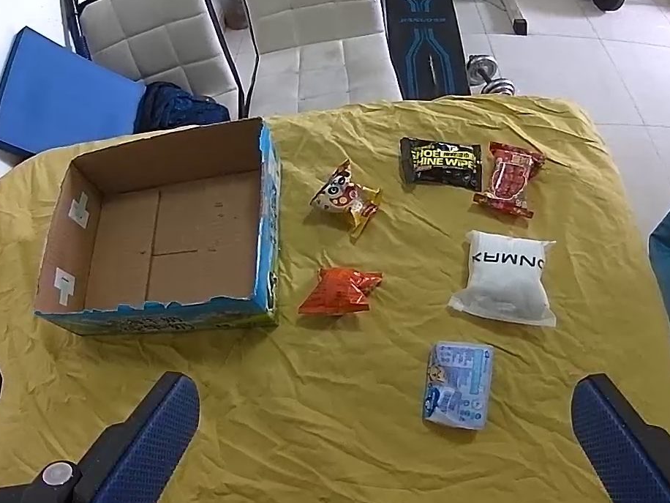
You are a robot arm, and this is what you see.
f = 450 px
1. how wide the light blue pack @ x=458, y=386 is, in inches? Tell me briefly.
The light blue pack @ x=458, y=386 is approximately 2.9 inches in width.
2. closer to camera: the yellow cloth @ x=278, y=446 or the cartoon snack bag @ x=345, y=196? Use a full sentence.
Between the yellow cloth @ x=278, y=446 and the cartoon snack bag @ x=345, y=196, the one closer to the camera is the yellow cloth.
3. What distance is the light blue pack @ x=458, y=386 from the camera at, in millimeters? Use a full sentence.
From where the picture was taken, the light blue pack @ x=458, y=386 is about 469 millimeters away.
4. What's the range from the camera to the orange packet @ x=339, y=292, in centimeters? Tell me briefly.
The depth of the orange packet @ x=339, y=292 is 51.3 centimeters.
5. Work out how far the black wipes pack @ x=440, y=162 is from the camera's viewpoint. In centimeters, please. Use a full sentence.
The black wipes pack @ x=440, y=162 appears at a camera distance of 62.5 centimeters.
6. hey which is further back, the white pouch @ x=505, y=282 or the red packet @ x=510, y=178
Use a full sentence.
Between the white pouch @ x=505, y=282 and the red packet @ x=510, y=178, the object deeper in the scene is the red packet.
